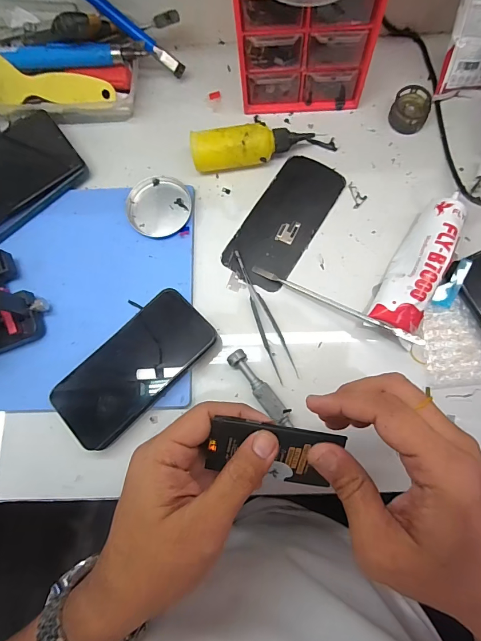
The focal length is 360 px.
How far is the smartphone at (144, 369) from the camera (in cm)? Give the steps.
Opposite edges: (68, 428), (195, 309)
Real size across the line of sight ≈ 15.3 cm
Size in the image = √((195 − 68)² + (428 − 309)²) = 174 px
Depth = focal length × real size ÷ size in the image = 360 × 15.3 ÷ 174 = 31.7 cm
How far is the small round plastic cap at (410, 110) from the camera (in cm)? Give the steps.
Opposite edges: (410, 85), (410, 135)
Real size across the line of sight ≈ 5.2 cm
Size in the image = 135 − 85 = 50 px
Depth = focal length × real size ÷ size in the image = 360 × 5.2 ÷ 50 = 37.4 cm
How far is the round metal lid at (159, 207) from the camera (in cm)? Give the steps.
Opposite edges: (126, 207), (192, 207)
Real size across the line of sight ≈ 6.7 cm
Size in the image = 192 − 126 = 66 px
Depth = focal length × real size ÷ size in the image = 360 × 6.7 ÷ 66 = 36.5 cm
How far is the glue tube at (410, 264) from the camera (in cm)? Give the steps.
Opposite edges: (456, 194), (392, 328)
Real size across the line of sight ≈ 13.7 cm
Size in the image = √((456 − 392)² + (328 − 194)²) = 148 px
Depth = focal length × real size ÷ size in the image = 360 × 13.7 ÷ 148 = 33.3 cm
